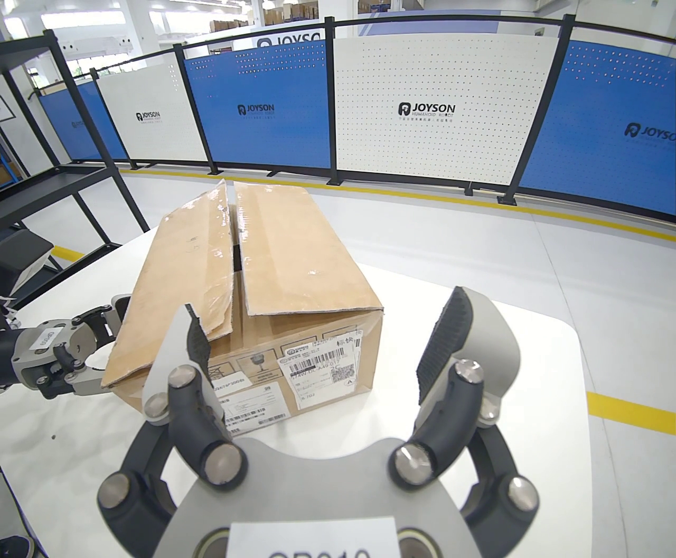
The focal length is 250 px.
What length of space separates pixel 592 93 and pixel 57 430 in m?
2.717

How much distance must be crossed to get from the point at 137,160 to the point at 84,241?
1992 millimetres

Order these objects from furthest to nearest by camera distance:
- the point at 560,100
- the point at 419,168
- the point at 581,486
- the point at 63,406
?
the point at 419,168 → the point at 560,100 → the point at 63,406 → the point at 581,486

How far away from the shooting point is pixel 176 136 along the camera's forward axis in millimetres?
2730

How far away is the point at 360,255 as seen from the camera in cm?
150.7

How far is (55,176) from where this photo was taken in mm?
742

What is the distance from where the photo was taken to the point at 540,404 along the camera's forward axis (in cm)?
30.4

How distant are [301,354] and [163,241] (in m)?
0.219

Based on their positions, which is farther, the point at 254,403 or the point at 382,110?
the point at 382,110

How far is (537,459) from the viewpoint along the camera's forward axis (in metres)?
0.260

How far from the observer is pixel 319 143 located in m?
2.301

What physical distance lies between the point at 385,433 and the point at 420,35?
233.5 centimetres

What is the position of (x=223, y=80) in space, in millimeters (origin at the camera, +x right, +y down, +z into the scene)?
(-962, -1744, 2223)

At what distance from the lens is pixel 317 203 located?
207.9cm

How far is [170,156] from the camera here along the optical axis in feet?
9.601

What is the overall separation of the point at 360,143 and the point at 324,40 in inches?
30.99

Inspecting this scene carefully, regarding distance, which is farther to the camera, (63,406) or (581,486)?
(63,406)

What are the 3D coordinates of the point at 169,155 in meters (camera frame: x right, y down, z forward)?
(-1.885, -1.378, 2.922)

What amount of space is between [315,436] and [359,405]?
0.066 meters

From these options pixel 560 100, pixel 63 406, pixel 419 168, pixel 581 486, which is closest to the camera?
pixel 581 486

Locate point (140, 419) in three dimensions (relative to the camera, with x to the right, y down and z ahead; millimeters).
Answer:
(-250, 193, 327)

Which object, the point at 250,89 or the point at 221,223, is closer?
the point at 221,223

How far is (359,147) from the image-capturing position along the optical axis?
7.289 feet
